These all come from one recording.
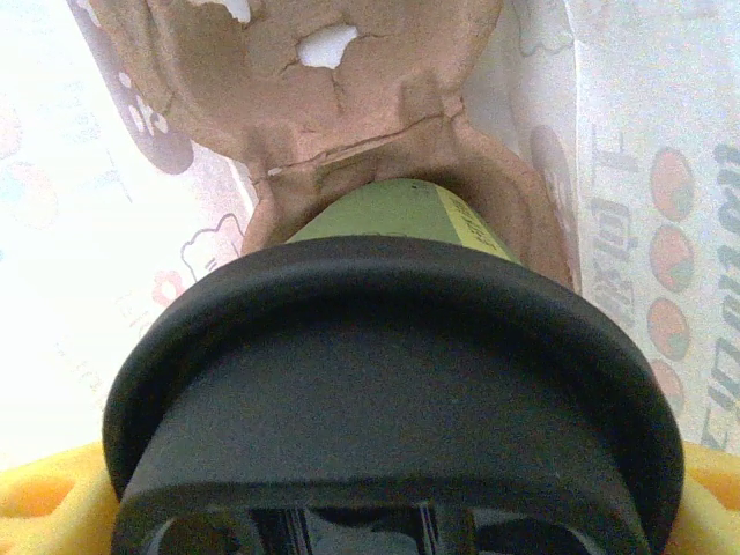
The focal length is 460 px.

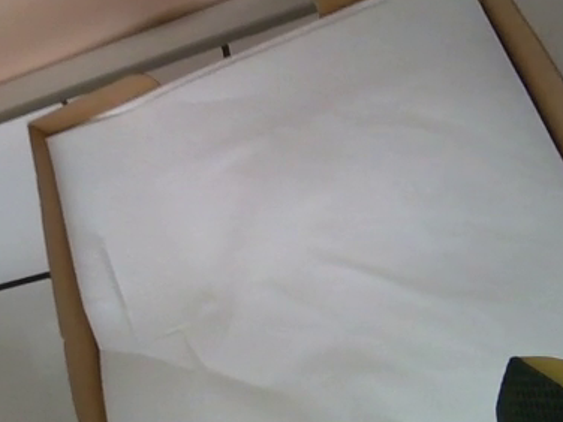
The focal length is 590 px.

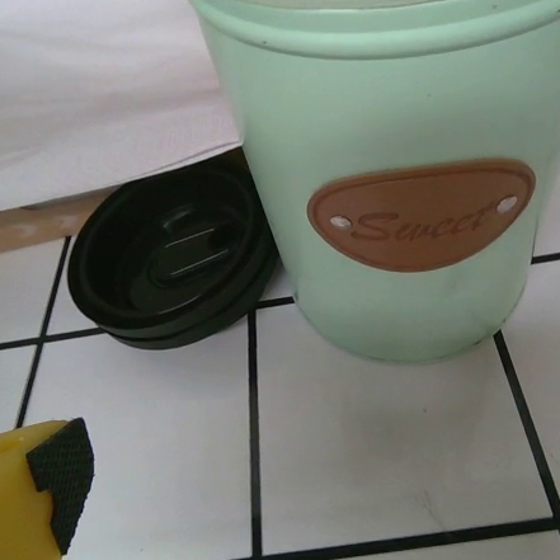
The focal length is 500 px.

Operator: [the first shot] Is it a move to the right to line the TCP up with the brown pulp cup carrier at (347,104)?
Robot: No.
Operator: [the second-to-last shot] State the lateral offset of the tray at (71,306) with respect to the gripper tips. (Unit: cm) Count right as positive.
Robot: -5.9
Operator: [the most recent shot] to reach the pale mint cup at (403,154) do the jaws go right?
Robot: Yes.
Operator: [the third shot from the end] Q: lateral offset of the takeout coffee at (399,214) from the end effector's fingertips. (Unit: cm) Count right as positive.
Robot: 0.5
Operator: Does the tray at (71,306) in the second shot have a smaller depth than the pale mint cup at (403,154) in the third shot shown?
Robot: No.
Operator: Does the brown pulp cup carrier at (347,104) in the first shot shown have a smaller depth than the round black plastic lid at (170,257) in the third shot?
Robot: Yes.
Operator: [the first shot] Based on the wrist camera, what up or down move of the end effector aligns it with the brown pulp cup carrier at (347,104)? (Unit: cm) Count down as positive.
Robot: -5.6
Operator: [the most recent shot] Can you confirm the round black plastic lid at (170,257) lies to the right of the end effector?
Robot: No.
